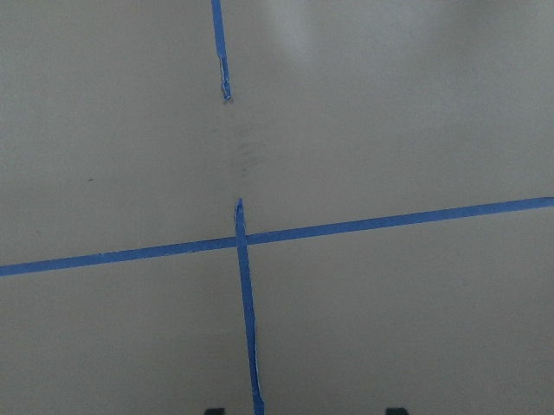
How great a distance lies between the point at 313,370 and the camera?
36.4 centimetres

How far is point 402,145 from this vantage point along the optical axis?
1.335ft

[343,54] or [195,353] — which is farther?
[343,54]

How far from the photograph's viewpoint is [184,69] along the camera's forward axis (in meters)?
0.429

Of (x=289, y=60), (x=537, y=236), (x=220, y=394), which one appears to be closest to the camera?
(x=220, y=394)

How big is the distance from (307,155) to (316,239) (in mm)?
86

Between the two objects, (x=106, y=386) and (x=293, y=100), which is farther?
(x=293, y=100)

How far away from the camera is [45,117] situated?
0.421 metres

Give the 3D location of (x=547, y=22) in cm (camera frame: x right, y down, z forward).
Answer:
(29.3, -20.4, 43.3)

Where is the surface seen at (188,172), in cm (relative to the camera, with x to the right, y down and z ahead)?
(-9.0, -3.8, 40.5)

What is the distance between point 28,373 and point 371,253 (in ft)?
1.103

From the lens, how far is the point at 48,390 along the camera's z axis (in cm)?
36.4

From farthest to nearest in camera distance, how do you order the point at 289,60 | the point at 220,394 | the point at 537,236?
the point at 289,60 → the point at 537,236 → the point at 220,394

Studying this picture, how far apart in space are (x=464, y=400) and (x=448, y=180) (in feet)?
0.666

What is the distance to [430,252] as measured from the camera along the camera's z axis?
0.383 m

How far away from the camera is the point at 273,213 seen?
0.395 meters

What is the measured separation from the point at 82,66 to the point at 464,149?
0.410 meters

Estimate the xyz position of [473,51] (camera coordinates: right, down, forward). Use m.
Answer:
(0.209, -0.169, 0.428)

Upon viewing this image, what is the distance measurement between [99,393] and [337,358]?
21.7 cm

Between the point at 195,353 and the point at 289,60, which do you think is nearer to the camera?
the point at 195,353

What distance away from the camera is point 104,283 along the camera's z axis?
0.383 metres

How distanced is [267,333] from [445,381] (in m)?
0.164

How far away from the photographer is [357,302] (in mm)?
375
